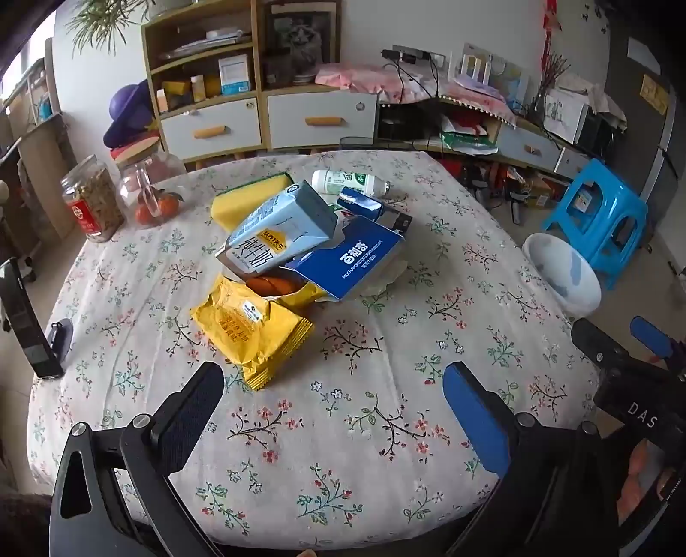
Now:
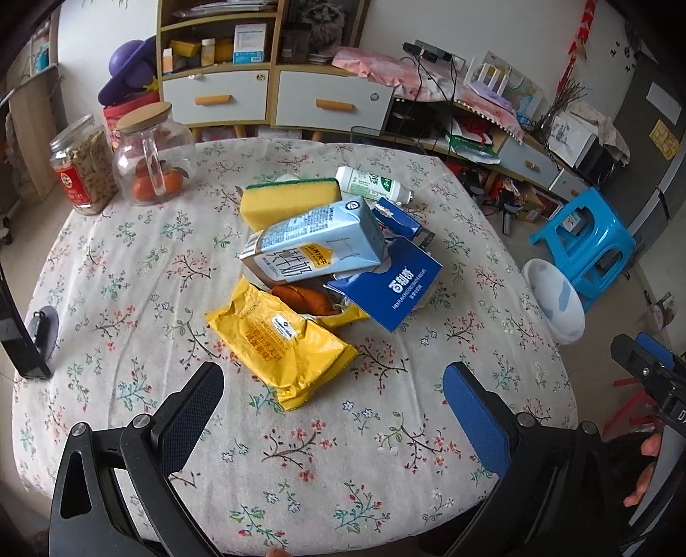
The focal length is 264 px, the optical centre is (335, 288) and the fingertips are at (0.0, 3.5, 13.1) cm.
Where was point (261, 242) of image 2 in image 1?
[229, 238]
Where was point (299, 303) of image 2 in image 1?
[270, 291]
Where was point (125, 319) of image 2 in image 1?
[126, 320]
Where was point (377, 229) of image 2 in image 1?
[327, 209]
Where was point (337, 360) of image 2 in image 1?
[292, 333]
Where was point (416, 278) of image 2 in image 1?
[371, 249]
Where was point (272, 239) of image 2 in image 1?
[236, 233]
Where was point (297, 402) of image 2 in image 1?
[261, 380]
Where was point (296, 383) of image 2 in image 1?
[255, 359]
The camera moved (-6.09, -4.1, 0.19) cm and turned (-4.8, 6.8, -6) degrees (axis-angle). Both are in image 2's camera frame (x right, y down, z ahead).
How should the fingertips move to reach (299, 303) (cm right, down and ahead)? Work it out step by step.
Match in image 1: (270, 291)
Lens distortion: small
Without the rotation = (270, 291) rotated by (4.8, -6.8, 6) degrees = (237, 260)
Shift in x = 237 - 299 = -62 px
Pixels from centre = 237 - 335 = -98 px
Depth = (focal length × move right - pixels from centre × move ahead) / shift = (264 × (-6.09) - (-98) × 0.19) / (-62) = (-1607.76 - (-18.62)) / (-62) = -1589.14 / (-62) = 25.6 cm
Right of the camera = (x - centre x) × depth / focal length = (299 - 335) × 25.6 / 264 = -3.5 cm
Down from the camera = (y - centre y) × depth / focal length = (303 - 288) × 25.6 / 264 = 1.5 cm
Offset = (right, down, depth) - fingertips = (-3.5, 1.5, 25.6) - (0.0, 3.5, 13.1) = (-3.5, -2.0, 12.5) cm
Is that point where the fingertips would close? no
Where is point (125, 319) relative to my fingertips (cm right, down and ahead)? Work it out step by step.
Match in image 1: (126, 320)
Lens distortion: too large to triangulate
Depth ≈ 20.8 cm
Right of the camera ≈ -21.8 cm
Down from the camera ≈ 3.3 cm
Offset = (right, down, depth) - fingertips = (-21.8, 3.3, 20.8) - (0.0, 3.5, 13.1) = (-21.8, -0.2, 7.7) cm
Is that point where the fingertips would close? no
